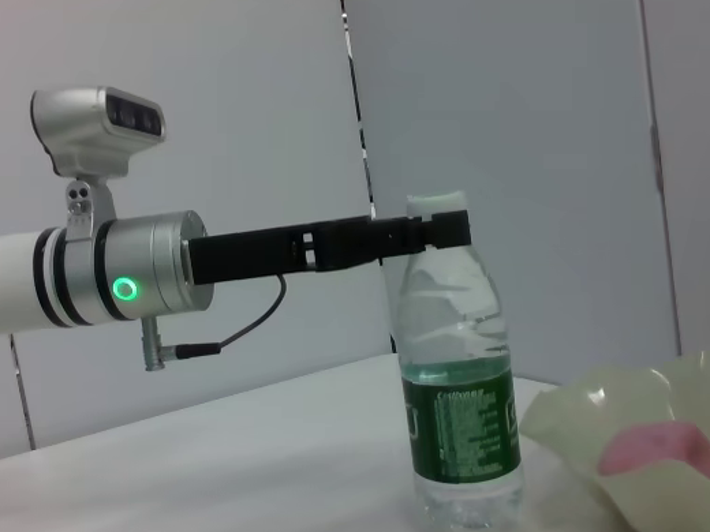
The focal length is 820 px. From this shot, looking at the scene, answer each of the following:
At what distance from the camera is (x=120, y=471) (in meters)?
0.69

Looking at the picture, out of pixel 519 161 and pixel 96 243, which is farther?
pixel 519 161

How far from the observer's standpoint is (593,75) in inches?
25.08

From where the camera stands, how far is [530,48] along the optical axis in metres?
0.69

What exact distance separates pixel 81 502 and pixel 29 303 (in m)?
0.23

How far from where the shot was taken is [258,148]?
891 mm

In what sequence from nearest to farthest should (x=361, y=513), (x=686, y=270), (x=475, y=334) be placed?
(x=475, y=334), (x=361, y=513), (x=686, y=270)

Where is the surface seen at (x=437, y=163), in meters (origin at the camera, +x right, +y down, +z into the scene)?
(0.083, -0.104, 0.834)

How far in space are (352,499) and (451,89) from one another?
0.41 m

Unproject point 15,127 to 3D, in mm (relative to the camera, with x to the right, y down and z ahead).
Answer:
(-319, -130, 775)

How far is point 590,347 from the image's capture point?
69.5 cm

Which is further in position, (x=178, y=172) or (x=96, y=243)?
(x=178, y=172)

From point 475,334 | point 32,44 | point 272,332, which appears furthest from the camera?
point 272,332

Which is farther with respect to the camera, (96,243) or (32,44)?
(32,44)

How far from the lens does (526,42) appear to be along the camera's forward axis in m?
0.69

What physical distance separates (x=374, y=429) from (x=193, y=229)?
1.000 feet

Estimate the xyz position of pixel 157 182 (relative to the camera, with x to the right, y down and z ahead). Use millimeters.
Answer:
(-202, -86, 841)

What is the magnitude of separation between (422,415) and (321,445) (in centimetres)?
24.4

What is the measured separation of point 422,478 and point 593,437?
0.383 feet

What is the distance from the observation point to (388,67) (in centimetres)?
87.8

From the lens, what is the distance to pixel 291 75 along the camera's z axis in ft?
2.97

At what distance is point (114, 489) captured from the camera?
643mm

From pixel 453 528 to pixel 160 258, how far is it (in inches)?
8.63
